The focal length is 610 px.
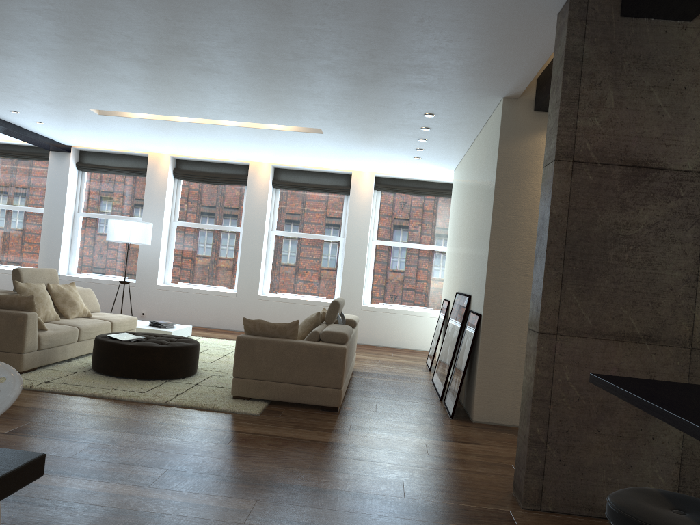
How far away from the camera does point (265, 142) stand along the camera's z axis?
879 centimetres

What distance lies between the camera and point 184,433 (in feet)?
14.2

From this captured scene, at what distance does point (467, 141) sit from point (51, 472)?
581cm

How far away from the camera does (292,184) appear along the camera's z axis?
10.9 meters

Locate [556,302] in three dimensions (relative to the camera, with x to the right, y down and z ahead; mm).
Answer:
(1193, 231, 3509)

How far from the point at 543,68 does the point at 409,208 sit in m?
5.51

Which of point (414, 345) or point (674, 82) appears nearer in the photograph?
point (674, 82)

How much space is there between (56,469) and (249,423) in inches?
63.2

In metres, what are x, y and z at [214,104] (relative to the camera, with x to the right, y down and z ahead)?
(-1.53, -1.79, 6.87)

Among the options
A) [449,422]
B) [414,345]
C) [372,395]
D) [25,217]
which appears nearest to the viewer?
[449,422]

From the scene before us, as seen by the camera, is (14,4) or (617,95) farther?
(14,4)

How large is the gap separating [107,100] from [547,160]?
5510 millimetres

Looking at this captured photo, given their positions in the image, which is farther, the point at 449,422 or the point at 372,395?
the point at 372,395

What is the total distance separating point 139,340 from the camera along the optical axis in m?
6.17

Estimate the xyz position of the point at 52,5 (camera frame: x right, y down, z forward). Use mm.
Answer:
(-2182, -1886, 4443)

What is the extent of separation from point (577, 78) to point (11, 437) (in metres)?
4.13

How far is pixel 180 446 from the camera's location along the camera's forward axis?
4026 millimetres

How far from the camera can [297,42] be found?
15.5 ft

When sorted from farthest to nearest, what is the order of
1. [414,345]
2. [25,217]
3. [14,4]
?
[25,217]
[414,345]
[14,4]

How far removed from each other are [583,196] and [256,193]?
7899 mm

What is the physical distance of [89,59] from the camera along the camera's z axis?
567 cm

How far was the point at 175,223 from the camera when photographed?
11179 mm

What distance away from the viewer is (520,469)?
11.9 feet
